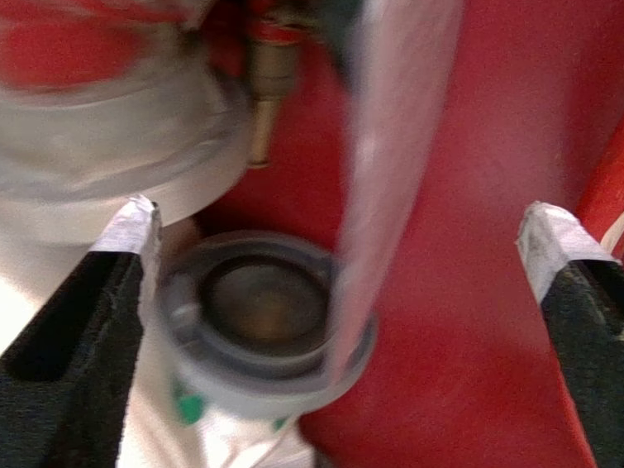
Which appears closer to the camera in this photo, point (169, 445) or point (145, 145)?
point (145, 145)

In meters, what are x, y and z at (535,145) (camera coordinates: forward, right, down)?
(0.229, 0.094, -0.037)

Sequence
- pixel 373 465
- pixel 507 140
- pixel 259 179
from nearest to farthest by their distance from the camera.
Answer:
1. pixel 507 140
2. pixel 259 179
3. pixel 373 465

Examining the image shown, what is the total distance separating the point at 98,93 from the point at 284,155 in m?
0.127

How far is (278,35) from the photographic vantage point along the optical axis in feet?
0.687

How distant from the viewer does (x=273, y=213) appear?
306mm

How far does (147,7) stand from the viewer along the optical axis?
5.76 inches

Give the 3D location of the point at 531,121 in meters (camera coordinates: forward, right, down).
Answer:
(0.223, 0.090, -0.046)

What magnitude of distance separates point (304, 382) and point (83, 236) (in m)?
0.116

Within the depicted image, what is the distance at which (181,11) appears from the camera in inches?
6.23

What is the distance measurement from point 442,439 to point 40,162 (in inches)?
12.91

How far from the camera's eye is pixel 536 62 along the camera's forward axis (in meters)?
0.208

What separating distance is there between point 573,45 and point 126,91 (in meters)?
0.159

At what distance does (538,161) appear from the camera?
234 millimetres

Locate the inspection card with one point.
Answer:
(397, 106)

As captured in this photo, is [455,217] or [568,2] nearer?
[568,2]

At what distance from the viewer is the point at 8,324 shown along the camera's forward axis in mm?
230

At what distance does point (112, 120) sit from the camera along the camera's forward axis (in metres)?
0.169
